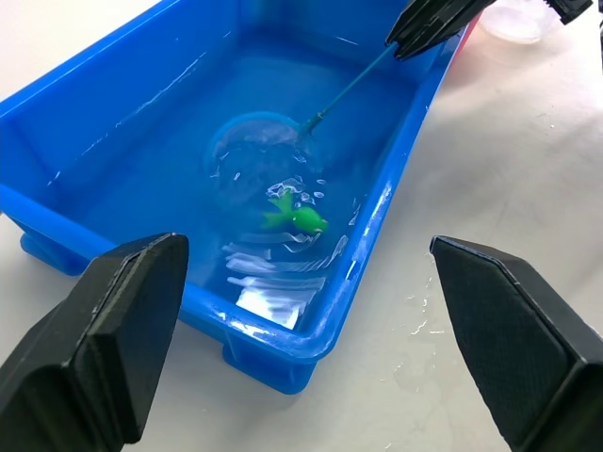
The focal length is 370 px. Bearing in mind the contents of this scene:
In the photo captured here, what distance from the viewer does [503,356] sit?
0.068m

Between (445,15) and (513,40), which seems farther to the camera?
(513,40)

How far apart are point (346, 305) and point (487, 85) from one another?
0.333 meters

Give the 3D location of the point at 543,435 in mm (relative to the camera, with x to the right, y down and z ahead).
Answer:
(41, 35, 61)

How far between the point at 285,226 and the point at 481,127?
0.229 meters

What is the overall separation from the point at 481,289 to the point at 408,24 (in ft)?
0.641

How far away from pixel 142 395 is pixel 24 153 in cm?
17.5

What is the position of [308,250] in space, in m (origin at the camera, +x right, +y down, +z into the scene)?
(0.005, 0.014, 0.211)

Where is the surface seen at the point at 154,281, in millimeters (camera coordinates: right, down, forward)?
(-28, 11, 72)

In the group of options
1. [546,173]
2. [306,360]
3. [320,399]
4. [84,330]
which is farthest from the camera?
[546,173]

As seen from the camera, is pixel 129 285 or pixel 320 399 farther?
pixel 320 399

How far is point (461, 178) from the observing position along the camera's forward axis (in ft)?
0.961

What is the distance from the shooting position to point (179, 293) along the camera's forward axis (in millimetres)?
92

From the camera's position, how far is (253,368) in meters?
0.179

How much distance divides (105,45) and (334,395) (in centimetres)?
22.6

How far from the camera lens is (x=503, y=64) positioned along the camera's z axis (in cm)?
39.2

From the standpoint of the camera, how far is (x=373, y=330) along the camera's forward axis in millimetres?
207

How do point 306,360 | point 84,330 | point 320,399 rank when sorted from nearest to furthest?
point 84,330 → point 306,360 → point 320,399

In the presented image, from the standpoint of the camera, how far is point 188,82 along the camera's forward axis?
270 mm

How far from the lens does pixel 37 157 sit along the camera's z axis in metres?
0.192

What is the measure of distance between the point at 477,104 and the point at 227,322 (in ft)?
1.081

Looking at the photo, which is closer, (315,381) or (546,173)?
(315,381)

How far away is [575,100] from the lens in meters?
0.373
